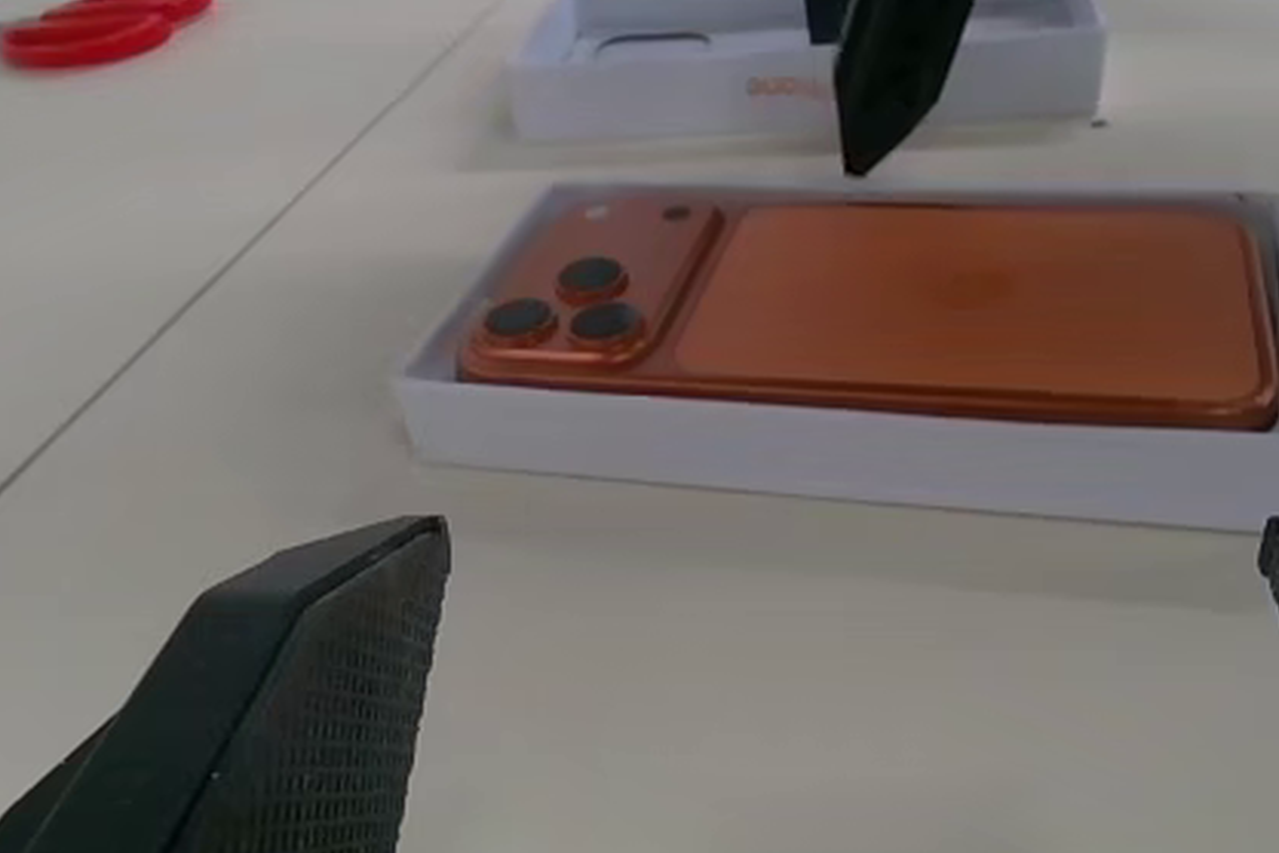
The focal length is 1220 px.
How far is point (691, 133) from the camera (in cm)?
37.8
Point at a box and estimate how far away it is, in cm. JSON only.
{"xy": [1170, 477], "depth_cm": 21.4}
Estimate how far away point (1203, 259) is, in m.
0.25
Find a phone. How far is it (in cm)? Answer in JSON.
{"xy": [1096, 314], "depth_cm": 23.5}
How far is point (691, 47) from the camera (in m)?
0.43
